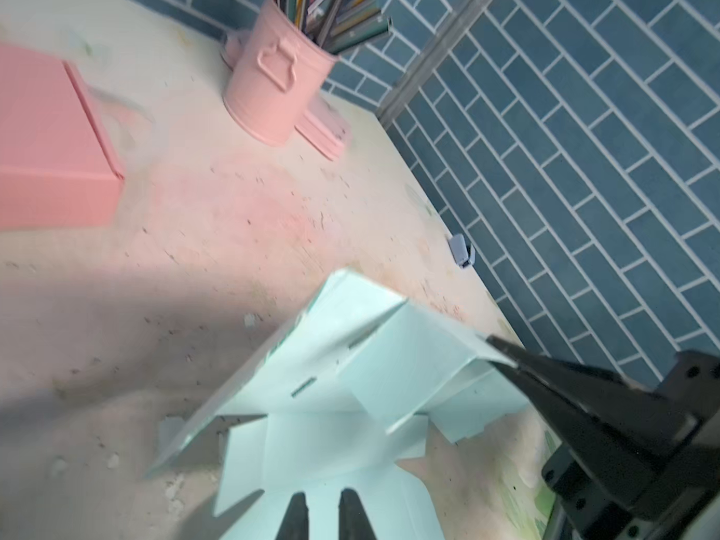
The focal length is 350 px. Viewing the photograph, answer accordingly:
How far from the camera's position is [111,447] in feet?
0.542

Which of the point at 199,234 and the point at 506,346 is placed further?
the point at 199,234

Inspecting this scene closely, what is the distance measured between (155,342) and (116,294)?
39 mm

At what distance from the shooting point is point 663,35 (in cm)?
61.7

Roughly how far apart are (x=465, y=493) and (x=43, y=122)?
1.427 feet

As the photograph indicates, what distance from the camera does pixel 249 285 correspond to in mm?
294

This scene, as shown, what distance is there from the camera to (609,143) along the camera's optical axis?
0.659m

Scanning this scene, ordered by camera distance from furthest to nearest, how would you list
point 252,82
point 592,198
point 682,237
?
point 592,198 → point 682,237 → point 252,82

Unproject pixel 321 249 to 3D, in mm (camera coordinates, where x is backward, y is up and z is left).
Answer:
(-396, 19, 47)

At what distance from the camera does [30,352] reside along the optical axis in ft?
0.536

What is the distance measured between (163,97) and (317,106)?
23.3 centimetres

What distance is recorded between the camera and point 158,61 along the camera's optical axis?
384 mm

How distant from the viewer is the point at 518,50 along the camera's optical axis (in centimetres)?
73.3

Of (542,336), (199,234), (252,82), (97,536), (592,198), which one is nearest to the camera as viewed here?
(97,536)

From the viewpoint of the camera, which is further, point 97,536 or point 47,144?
point 47,144

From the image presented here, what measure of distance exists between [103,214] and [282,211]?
18.6 centimetres

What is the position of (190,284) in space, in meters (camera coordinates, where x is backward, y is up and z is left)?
(-0.254, -0.011, 0.131)

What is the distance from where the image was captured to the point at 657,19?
24.48 inches

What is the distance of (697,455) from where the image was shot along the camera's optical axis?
150 mm

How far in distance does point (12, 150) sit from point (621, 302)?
80.3 cm

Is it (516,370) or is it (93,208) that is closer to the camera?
(516,370)

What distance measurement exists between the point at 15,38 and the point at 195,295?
25.0 cm

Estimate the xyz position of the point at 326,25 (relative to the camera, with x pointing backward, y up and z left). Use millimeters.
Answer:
(-364, 222, 36)
